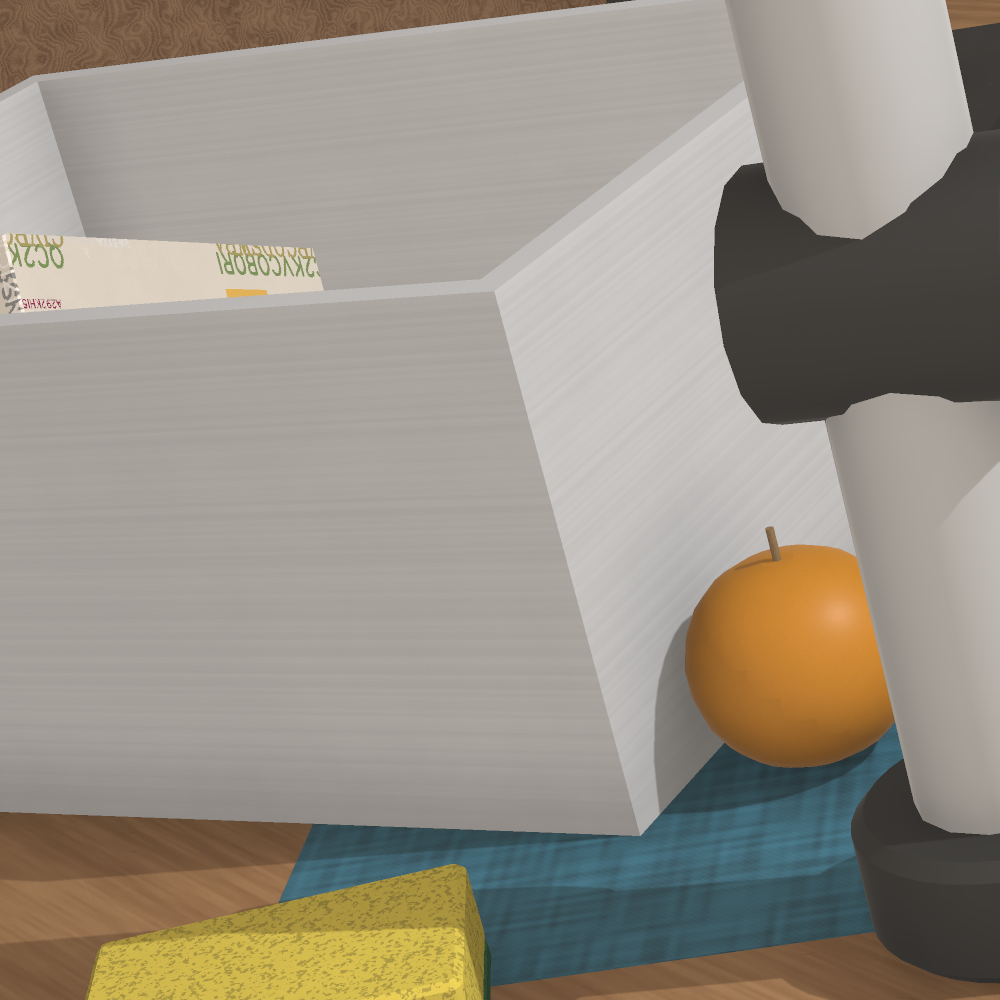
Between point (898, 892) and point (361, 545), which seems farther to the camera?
point (361, 545)

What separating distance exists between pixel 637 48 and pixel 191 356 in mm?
289

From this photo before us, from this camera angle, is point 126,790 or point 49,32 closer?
point 126,790

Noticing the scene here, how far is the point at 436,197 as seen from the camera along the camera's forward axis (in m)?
1.242

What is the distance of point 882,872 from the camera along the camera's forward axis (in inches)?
32.28

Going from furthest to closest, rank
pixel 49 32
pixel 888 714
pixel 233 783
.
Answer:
pixel 49 32
pixel 233 783
pixel 888 714

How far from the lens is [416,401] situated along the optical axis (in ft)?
2.991

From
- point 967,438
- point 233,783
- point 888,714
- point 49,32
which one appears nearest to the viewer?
point 967,438

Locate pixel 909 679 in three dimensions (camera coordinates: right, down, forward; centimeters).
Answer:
(10.2, 4.5, 80.7)

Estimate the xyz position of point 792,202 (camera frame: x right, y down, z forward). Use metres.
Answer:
(0.069, -0.070, 0.766)

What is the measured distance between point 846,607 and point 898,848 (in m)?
0.119

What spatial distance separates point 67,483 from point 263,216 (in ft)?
1.036

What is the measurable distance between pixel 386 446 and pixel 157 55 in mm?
880

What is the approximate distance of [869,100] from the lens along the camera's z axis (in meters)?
0.746

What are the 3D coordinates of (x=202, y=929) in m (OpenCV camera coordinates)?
(-0.081, 0.117, 0.888)

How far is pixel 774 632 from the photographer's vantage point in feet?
3.018

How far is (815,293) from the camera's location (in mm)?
762

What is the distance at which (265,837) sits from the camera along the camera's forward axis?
1005mm

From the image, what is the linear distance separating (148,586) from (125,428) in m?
0.054

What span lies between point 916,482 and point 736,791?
0.195 meters

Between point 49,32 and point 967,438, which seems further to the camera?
point 49,32

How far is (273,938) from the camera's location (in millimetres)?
872

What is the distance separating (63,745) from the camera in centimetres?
104.5
